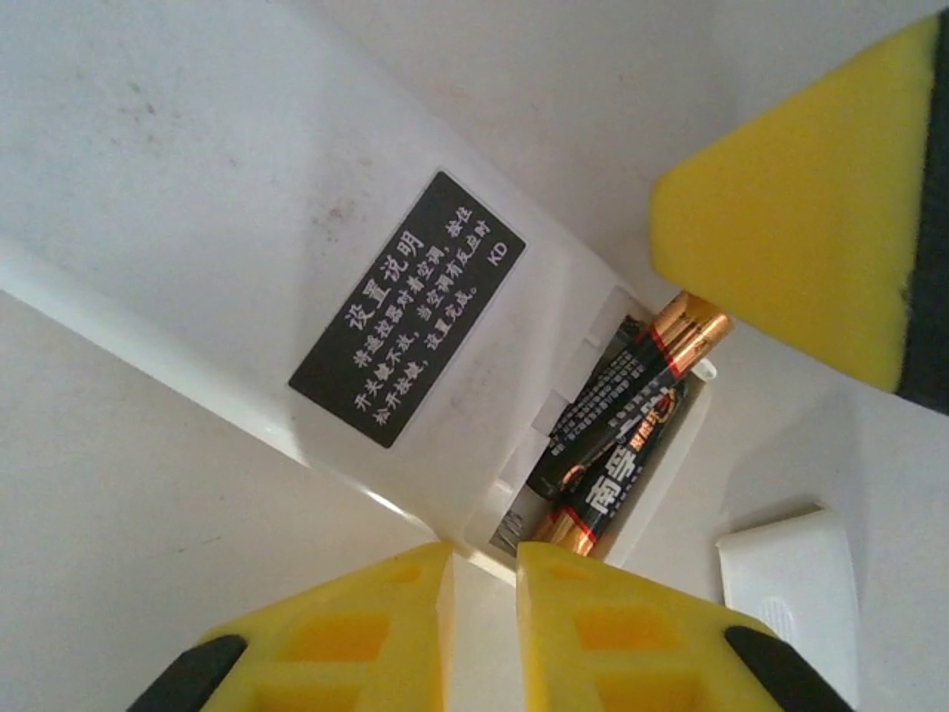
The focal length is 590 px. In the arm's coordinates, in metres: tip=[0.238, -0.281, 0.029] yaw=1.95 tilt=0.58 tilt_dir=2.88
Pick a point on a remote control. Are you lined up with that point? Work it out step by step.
Remote control: at (223, 178)
Where the gripper would land: (484, 572)
Gap right in the image ≈ -0.038 m
Gap up in the image ≈ 0.058 m
Image right, in the arm's axes = (cos(yaw), sin(yaw)) = (cos(1.95), sin(1.95)) = (-0.370, 0.929)
Image up, in the arm's axes = (-sin(yaw), cos(yaw)) = (-0.929, -0.370)
Move = gap right × image right + gap up × image up = -0.038 × (-0.370, 0.929) + 0.058 × (-0.929, -0.370) = (-0.040, -0.057) m
Target = tip + move = (0.238, -0.281) + (-0.040, -0.057) = (0.198, -0.338) m
Distance to move = √((-0.040)² + (-0.057)²) = 0.070 m
Lined up (within 0.02 m)? 0.070 ≥ 0.02, so no
